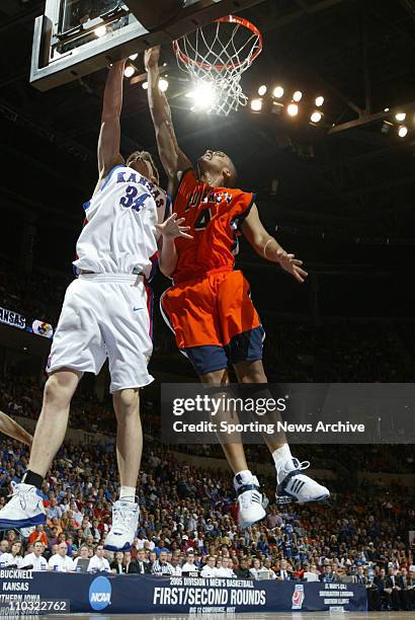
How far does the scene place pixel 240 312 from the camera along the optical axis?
14.9ft

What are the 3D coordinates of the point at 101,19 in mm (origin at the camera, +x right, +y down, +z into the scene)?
(-675, -1850, 4621)

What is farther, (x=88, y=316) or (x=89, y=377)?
(x=89, y=377)

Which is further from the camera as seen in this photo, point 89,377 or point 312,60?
point 89,377

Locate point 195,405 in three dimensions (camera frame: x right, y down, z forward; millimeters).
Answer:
(-426, 3497, 26484)

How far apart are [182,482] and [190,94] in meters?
11.5

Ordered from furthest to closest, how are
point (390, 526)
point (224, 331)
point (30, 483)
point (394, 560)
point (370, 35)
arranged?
point (390, 526)
point (394, 560)
point (370, 35)
point (224, 331)
point (30, 483)

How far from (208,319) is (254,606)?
9242mm

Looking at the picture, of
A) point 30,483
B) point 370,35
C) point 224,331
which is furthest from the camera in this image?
point 370,35

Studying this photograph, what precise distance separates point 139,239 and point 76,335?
770 mm

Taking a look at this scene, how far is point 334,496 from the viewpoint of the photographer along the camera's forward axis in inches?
957

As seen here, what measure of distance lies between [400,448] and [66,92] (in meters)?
18.2

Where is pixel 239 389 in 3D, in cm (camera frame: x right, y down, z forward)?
(19, 48, 438)

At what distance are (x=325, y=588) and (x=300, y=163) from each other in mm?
11041

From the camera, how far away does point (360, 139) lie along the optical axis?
18.1 metres

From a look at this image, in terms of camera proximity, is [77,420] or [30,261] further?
[30,261]

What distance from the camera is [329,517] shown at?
2317 centimetres

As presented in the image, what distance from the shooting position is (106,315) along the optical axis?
165 inches

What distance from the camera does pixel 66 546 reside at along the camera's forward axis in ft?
37.1

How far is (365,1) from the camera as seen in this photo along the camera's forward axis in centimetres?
1472

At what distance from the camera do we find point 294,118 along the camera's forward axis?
15.5 m

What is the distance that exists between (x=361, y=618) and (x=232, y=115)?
12.3 metres

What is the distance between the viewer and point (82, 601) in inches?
381
